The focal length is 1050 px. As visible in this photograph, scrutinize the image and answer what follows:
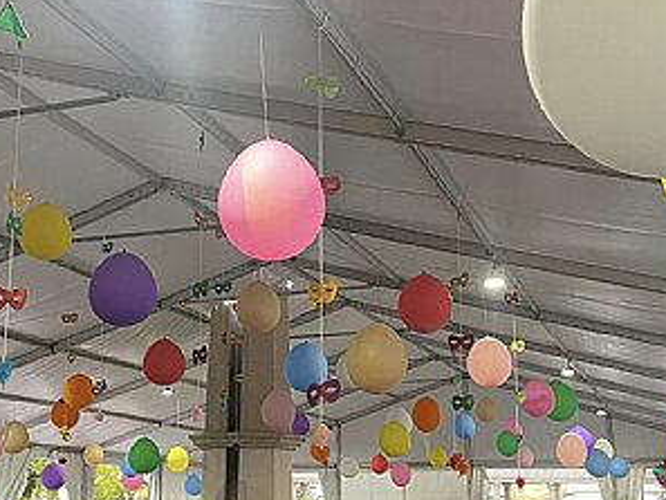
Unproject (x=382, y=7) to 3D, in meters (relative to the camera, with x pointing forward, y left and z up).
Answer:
(5.67, -0.26, 1.28)

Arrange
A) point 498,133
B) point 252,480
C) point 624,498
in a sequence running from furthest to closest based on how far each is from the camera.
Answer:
point 624,498 → point 252,480 → point 498,133

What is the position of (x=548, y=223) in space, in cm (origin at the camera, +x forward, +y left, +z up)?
(937, -189, 23)

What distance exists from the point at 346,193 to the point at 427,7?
17.9 ft

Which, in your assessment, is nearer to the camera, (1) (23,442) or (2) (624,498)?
(1) (23,442)

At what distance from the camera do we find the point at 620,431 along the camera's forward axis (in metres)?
23.2

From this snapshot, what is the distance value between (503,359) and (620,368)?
836 cm

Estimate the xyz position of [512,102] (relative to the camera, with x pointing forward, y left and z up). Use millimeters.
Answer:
(6642, -1107, 911)

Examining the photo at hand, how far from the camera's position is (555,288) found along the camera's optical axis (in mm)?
12192

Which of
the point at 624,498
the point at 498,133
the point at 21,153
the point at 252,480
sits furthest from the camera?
the point at 624,498

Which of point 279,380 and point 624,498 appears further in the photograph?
point 624,498

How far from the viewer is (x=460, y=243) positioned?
36.5ft

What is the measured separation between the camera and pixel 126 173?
11.9 metres

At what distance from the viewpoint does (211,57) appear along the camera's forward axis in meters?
7.54

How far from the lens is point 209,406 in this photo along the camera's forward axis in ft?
53.6

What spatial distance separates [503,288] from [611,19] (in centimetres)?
1037

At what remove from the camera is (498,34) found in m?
5.63

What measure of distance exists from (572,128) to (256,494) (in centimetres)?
1419

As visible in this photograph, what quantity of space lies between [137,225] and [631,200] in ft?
25.4

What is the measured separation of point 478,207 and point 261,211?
209 inches

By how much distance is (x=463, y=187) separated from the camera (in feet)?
29.9

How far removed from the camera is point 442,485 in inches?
961

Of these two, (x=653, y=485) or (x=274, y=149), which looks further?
(x=653, y=485)
